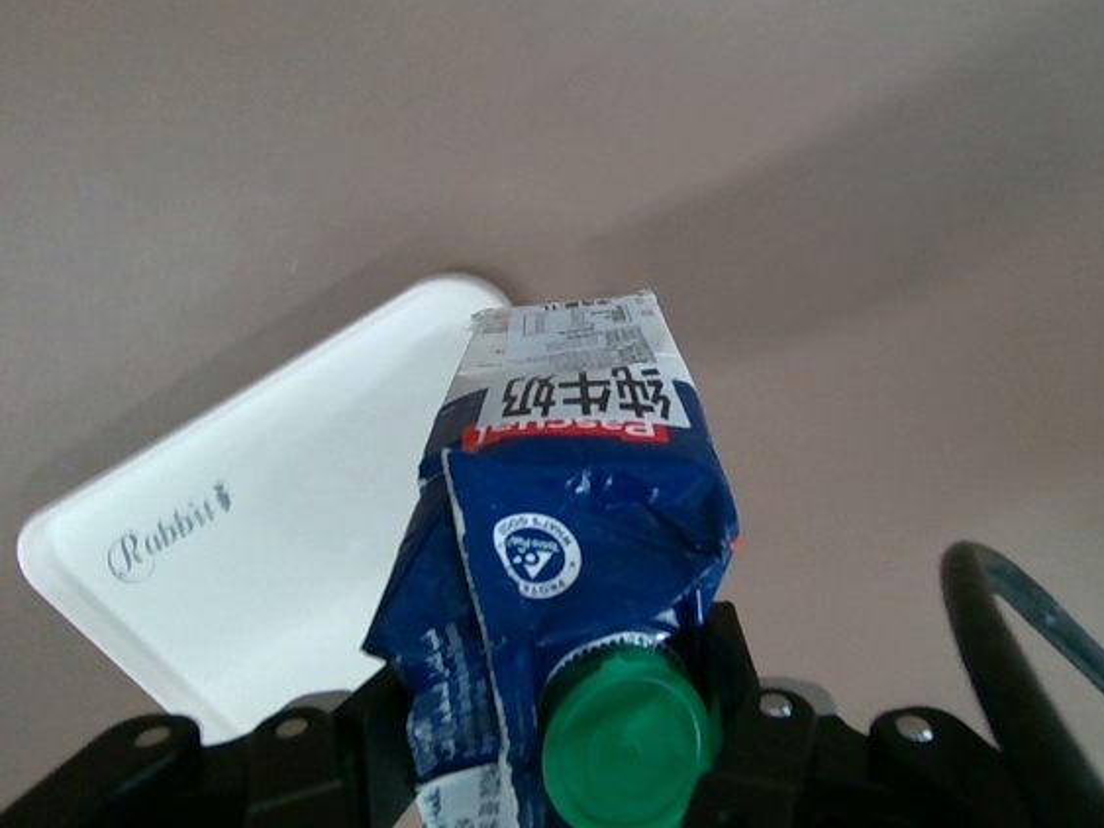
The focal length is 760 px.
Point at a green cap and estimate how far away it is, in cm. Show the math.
Pixel: (624, 754)
Opposite edges: (544, 736), (708, 736)
Size in the image = 708 − 544 = 164 px
Real size ≈ 2.6 cm
Distance from the camera = focal length × real size / size in the image = 760 × 2.6 / 164 = 12.0 cm
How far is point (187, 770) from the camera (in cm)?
10.0
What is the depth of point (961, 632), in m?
0.124
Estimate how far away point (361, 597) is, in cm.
45.1
